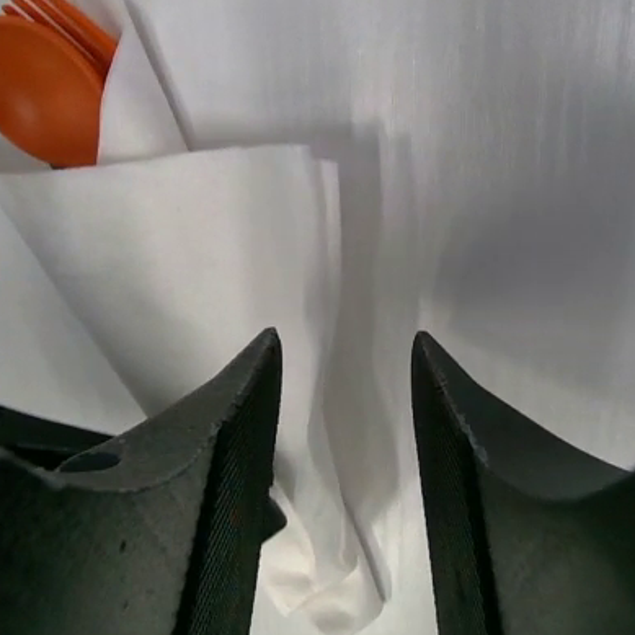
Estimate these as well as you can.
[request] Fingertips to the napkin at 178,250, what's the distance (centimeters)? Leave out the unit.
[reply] 6.1
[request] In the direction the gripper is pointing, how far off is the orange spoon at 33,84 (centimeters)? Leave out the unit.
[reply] 6.3
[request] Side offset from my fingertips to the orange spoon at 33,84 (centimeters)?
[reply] 8.3 to the left
